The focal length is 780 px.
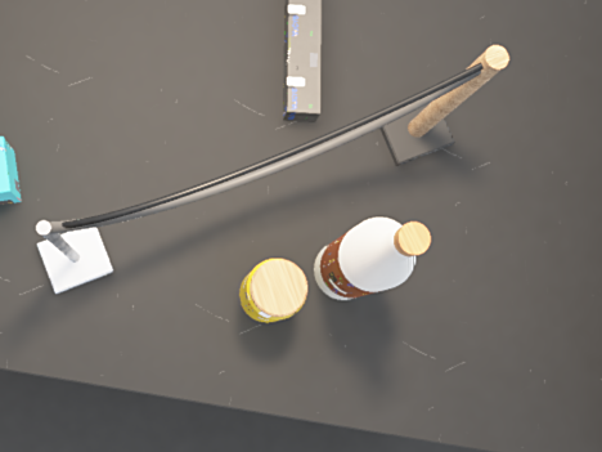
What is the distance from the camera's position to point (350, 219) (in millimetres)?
1018

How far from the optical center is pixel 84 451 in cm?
179.8

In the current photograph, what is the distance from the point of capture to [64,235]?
0.94m

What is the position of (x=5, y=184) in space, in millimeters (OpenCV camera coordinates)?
(-339, -47, 886)

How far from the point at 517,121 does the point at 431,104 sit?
196mm

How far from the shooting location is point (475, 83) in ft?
2.71

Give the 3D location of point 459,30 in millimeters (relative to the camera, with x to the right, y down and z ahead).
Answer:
(221, -272, 1085)

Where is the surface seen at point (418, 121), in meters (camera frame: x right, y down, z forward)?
(0.150, -0.132, 0.992)

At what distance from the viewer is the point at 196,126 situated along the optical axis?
1003 mm

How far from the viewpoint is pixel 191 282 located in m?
0.97

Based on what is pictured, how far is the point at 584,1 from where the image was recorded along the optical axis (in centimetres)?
112.4

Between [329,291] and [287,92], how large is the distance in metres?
0.26

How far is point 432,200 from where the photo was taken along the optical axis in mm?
1040

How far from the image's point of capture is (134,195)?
0.98 m
